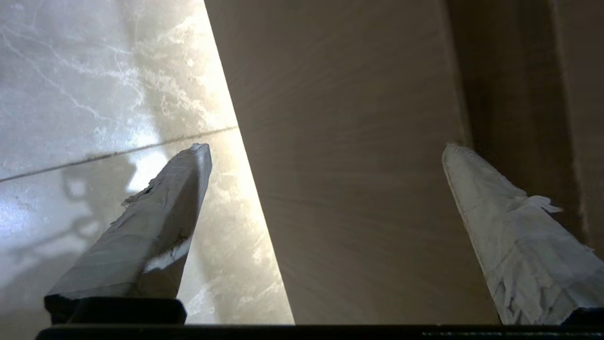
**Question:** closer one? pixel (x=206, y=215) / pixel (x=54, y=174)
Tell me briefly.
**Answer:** Should be pixel (x=54, y=174).

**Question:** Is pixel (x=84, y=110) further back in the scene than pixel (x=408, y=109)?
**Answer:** yes

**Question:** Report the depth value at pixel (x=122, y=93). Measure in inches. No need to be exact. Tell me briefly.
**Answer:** 18 in.

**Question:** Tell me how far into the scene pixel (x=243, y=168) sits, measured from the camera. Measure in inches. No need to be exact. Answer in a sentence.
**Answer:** Its depth is about 22 in.

